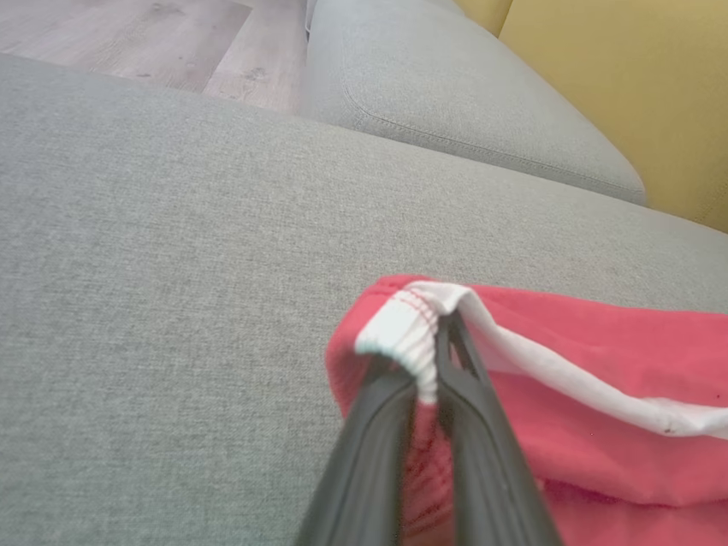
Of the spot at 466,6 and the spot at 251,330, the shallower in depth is the spot at 251,330.
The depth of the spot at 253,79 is 1394mm.
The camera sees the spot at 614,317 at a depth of 211mm.
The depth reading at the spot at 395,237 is 250mm.
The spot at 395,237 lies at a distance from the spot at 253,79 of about 1341mm.
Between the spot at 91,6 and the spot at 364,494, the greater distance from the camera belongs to the spot at 91,6.
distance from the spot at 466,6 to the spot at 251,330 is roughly 1971mm
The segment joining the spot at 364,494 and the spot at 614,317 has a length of 205mm.
